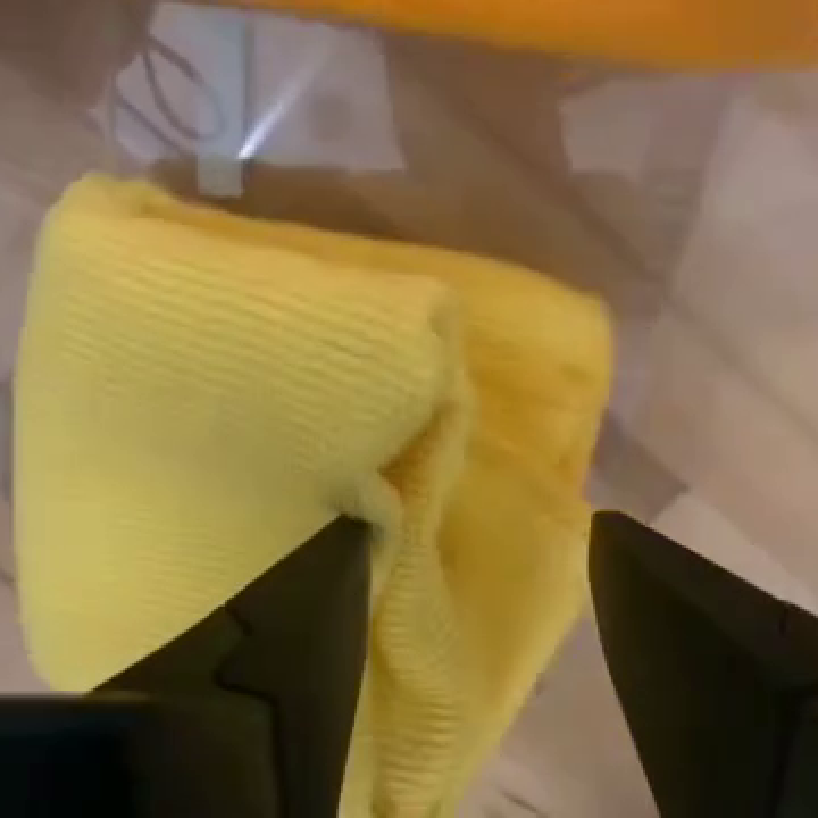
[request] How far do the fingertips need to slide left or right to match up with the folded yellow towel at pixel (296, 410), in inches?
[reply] 1.1 inches left.
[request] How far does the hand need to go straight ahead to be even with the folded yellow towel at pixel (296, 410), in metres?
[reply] Approximately 0.006 metres.
